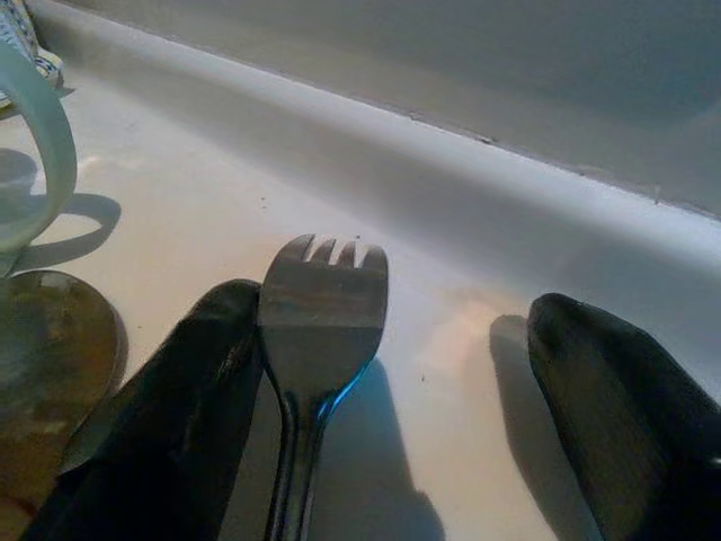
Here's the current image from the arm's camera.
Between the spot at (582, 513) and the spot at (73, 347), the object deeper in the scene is the spot at (73, 347).
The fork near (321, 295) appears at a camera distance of 10.4 cm.
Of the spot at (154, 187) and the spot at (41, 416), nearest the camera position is the spot at (41, 416).
